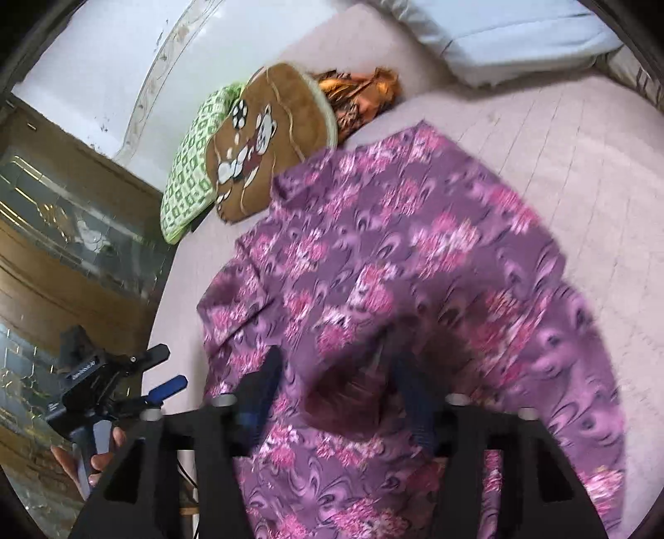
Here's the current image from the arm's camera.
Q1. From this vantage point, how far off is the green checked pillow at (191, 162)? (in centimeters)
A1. 56.7 centimeters

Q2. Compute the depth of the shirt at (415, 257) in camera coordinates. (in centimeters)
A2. 21.0 centimeters

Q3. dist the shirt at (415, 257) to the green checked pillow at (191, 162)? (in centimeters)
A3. 66.5 centimeters

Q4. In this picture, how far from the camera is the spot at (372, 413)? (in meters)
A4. 0.168 meters

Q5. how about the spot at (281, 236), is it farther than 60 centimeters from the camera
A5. Nope

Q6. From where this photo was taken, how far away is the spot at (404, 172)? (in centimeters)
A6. 25.5 centimeters

